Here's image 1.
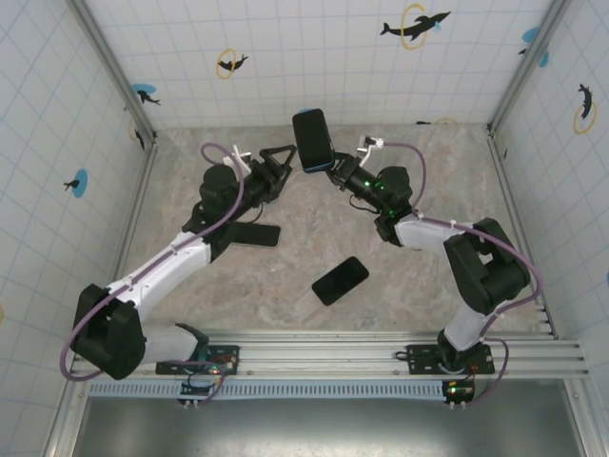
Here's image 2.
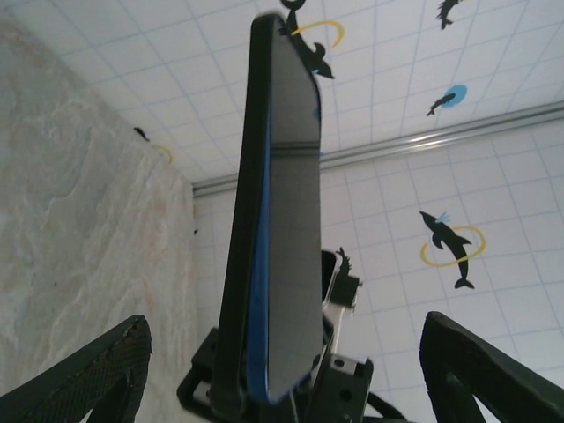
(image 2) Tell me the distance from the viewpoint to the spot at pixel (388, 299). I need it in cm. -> 72.9 cm.
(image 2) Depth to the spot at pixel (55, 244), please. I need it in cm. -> 40.5 cm.
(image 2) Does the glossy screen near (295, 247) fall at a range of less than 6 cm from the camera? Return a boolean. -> False
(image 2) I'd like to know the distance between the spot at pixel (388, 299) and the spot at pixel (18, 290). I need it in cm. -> 63.3 cm.
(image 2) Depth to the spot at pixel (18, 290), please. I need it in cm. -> 34.8 cm.
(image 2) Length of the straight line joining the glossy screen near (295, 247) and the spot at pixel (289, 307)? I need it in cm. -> 2.5 cm.
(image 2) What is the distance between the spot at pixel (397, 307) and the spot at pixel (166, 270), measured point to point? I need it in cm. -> 47.3 cm.
